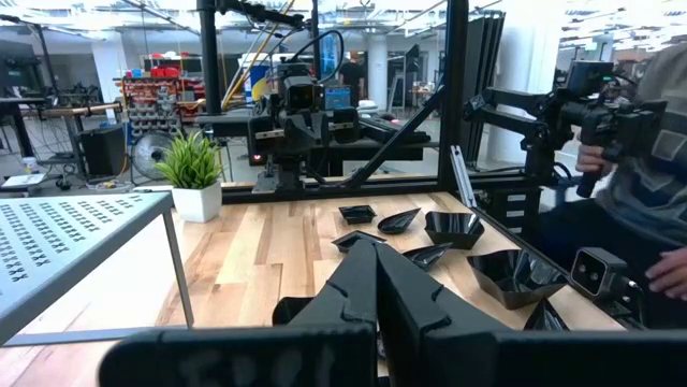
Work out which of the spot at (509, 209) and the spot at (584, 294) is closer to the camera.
The spot at (584, 294) is closest.
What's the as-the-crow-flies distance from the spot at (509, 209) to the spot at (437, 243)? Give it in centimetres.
Roughly 38.3cm.
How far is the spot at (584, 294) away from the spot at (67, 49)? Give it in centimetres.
Somewhere around 457.1cm.
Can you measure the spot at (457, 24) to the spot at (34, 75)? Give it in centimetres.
Close to 420.3cm.
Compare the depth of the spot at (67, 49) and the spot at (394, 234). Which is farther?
Probably the spot at (67, 49).
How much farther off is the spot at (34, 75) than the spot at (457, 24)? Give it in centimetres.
It's 258.7cm farther away.
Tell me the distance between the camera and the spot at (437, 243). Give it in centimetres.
Looks like 55.8cm.
